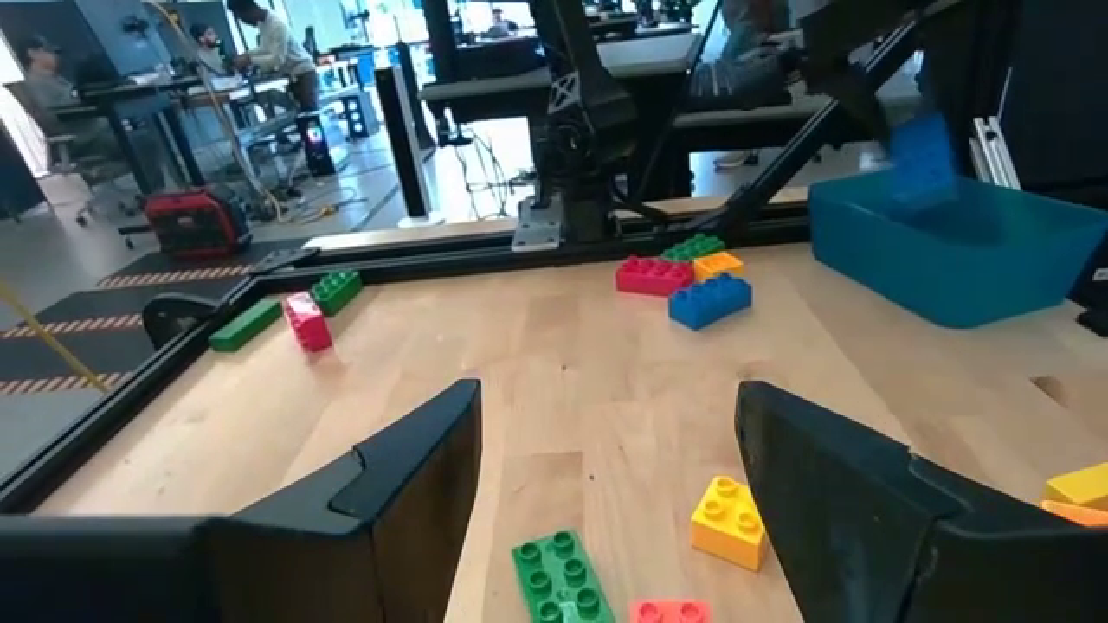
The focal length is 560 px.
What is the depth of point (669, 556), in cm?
26.9
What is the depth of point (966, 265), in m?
0.38
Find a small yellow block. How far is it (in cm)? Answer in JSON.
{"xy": [729, 530], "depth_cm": 25.6}
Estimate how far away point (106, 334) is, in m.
2.56
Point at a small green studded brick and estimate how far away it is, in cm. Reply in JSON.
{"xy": [702, 244], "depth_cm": 53.8}
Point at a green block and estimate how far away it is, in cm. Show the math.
Pixel: (255, 319)
Edges: (215, 349), (279, 301)
Apparent size = √((279 - 215)² + (349 - 301)²) = 80 px
True size ≈ 7.7 cm
Distance from the camera = focal length × true size / apparent size = 560 × 7.7 / 80 = 53.9 cm
